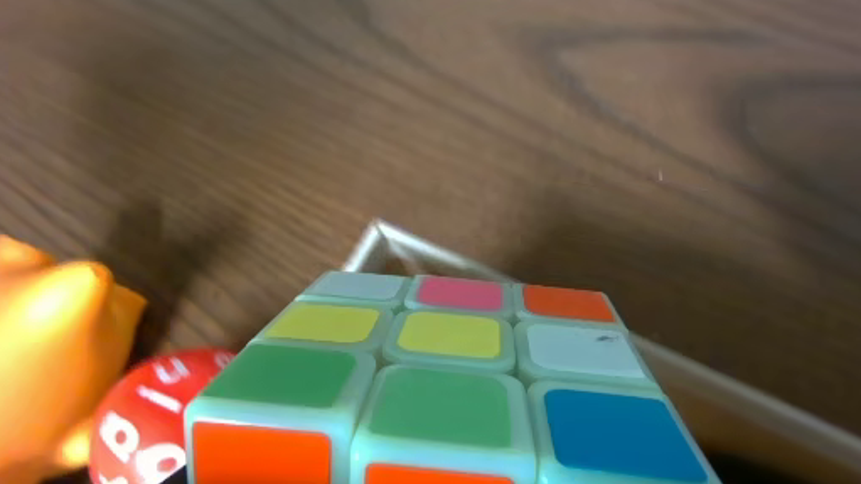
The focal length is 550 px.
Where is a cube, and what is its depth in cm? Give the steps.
Location: (442, 452)
Edge pixels: (351, 468), (534, 471)
Size in the image = √((534 − 351)² + (471 − 468)²) = 183 px
Real size ≈ 2.0 cm
Distance from the camera = focal length × real size ÷ size in the image = 550 × 2.0 ÷ 183 = 6.0 cm
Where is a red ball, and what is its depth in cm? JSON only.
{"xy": [139, 434], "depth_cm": 16.5}
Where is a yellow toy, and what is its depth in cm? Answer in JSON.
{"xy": [10, 370], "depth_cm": 19.1}
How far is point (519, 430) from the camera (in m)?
0.063
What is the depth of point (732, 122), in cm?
23.3
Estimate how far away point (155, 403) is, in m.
0.169
